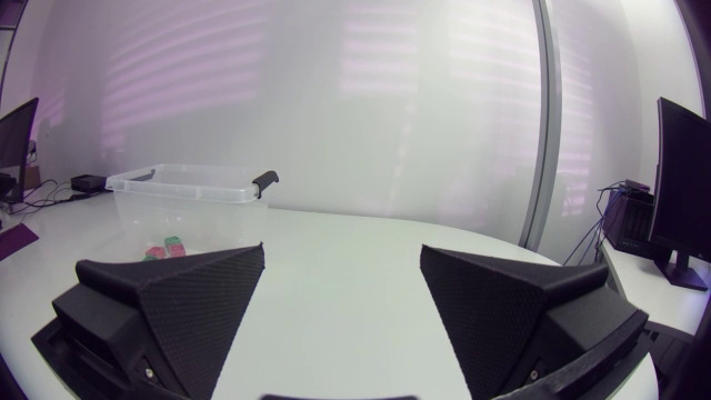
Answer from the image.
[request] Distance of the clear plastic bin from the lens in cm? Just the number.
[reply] 29.2
